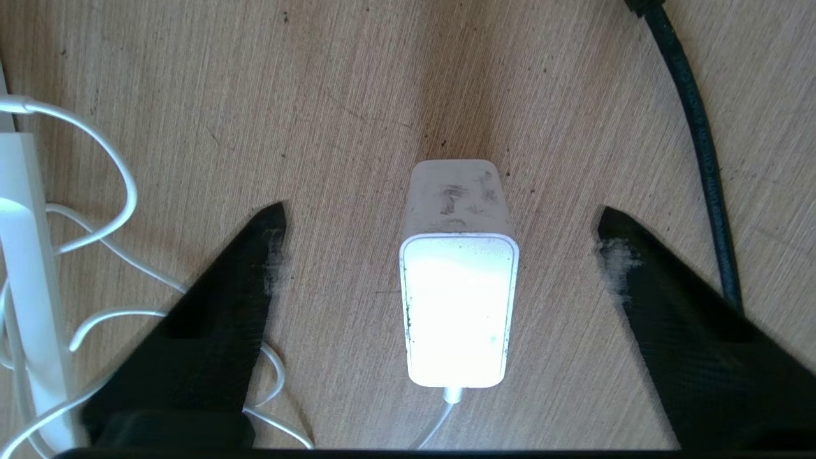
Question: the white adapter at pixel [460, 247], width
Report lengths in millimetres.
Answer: Edge to edge, the white adapter at pixel [460, 247] spans 27 mm.

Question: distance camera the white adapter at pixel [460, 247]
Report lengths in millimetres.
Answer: The range from the camera to the white adapter at pixel [460, 247] is 93 mm.

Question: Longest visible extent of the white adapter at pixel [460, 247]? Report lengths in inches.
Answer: Based on the photo, the length of the white adapter at pixel [460, 247] is estimated at 2.5 in.

